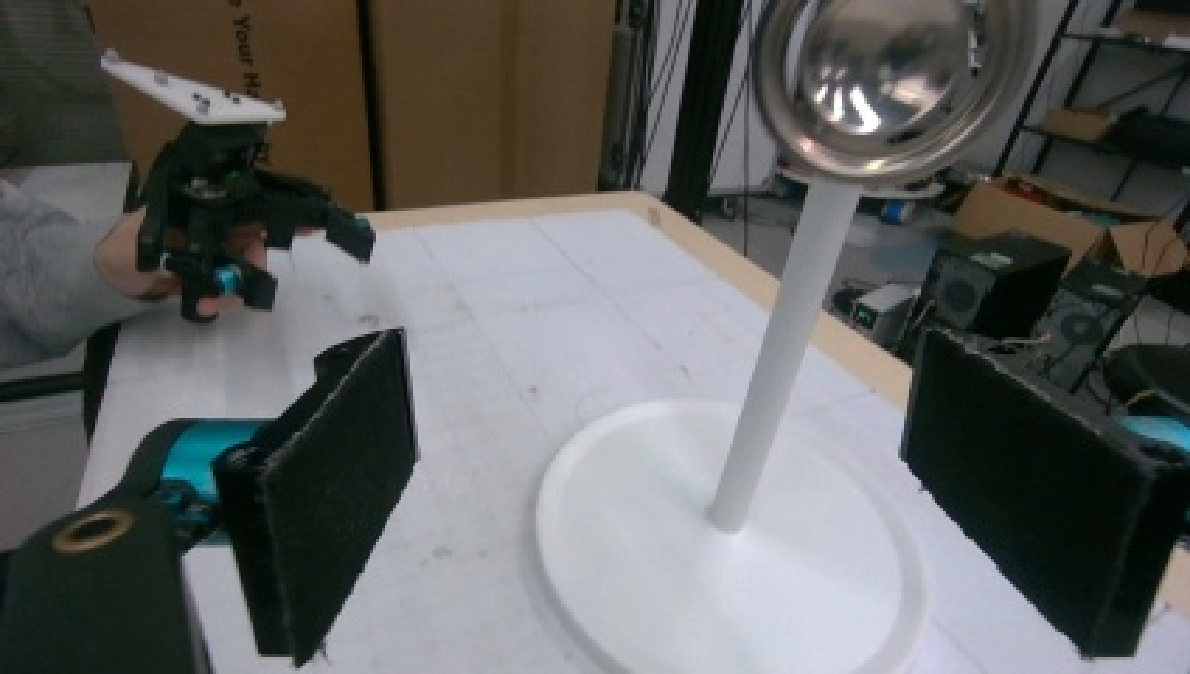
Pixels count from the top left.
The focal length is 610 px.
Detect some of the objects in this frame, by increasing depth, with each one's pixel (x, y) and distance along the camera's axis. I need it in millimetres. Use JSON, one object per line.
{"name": "shiny metal bowl", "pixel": [874, 91], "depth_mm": 181}
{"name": "white round stand", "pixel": [820, 574], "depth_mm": 304}
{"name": "black speaker", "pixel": [1093, 301], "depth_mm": 1399}
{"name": "black speaker", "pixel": [997, 287], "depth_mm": 1451}
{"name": "cardboard box", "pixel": [307, 57], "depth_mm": 1667}
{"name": "cardboard box", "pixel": [478, 99], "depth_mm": 1865}
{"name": "cardboard box", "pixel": [1146, 245], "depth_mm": 1979}
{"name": "cardboard box", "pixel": [1081, 124], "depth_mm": 2367}

